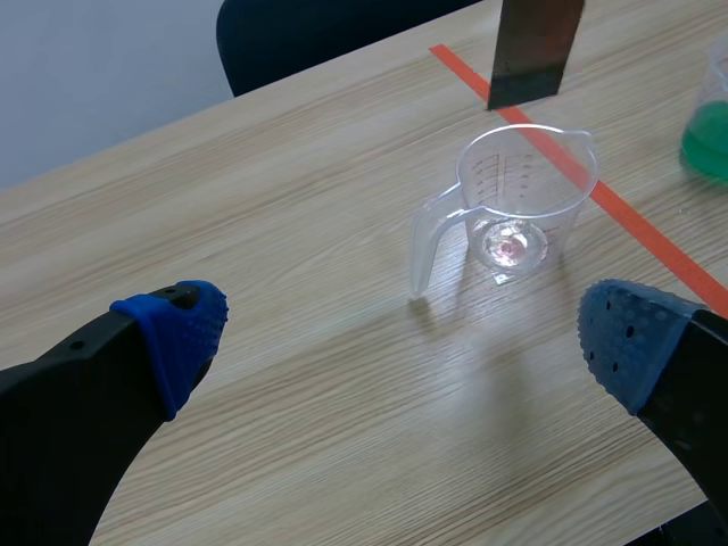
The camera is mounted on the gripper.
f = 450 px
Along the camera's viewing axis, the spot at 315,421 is 317mm out.
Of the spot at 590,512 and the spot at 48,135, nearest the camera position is the spot at 590,512.
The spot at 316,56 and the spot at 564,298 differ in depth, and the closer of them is the spot at 564,298.
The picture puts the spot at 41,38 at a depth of 628mm.
